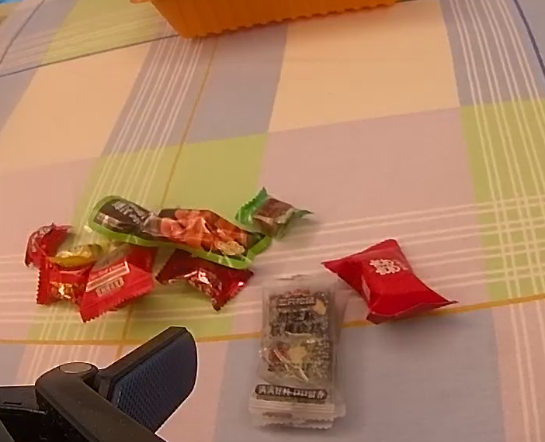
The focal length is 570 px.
**Question:** How far is point (363, 417) from where the picture was taken? Report lengths in cm.
**Answer:** about 28.1cm

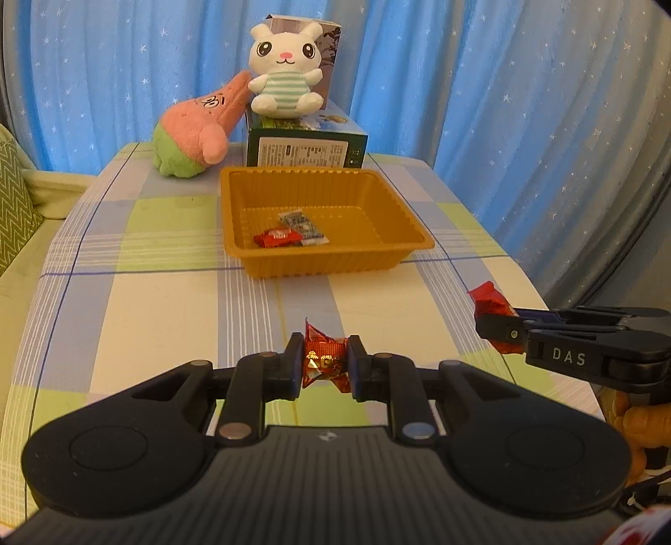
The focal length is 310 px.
**Question:** How far is point (293, 181) from where the picture was taken? Report lengths in cm.
**Answer:** about 50.6cm

